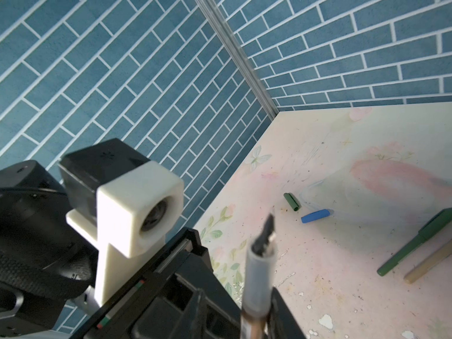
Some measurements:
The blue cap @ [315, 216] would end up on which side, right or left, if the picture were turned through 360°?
Right.
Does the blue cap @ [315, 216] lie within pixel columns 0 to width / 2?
No.
